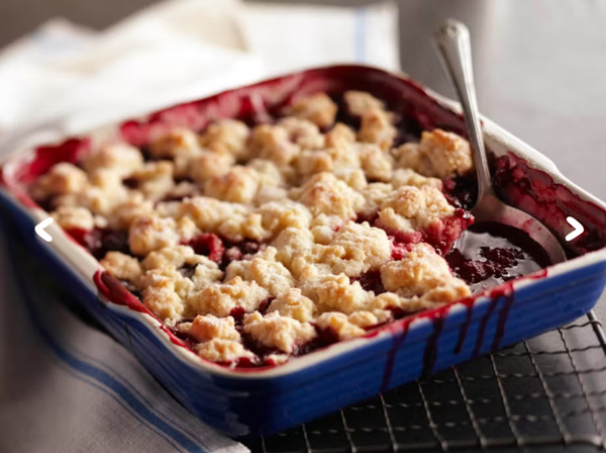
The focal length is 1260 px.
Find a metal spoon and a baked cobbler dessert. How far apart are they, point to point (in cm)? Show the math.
Metal spoon: at (467, 94), depth: about 76.7 cm
Baked cobbler dessert: at (278, 224), depth: about 73.5 cm
Offset across the image: about 13.9 cm
Depth offset = 76.7 - 73.5 = 3.2 cm
Distance = sqrt(offset across the image^2 + depth offset^2) = sqrt(13.9^2 + 3.2^2) = 14.3 cm
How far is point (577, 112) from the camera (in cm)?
95.0
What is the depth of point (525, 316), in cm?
65.6
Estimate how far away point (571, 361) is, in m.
0.672
